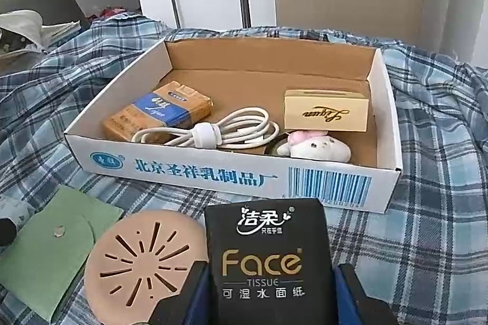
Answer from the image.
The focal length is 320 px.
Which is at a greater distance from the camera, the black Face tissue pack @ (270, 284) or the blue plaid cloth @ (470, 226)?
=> the blue plaid cloth
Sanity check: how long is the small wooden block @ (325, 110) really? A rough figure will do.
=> roughly 57 mm
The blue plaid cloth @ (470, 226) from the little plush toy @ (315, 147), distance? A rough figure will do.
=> roughly 121 mm
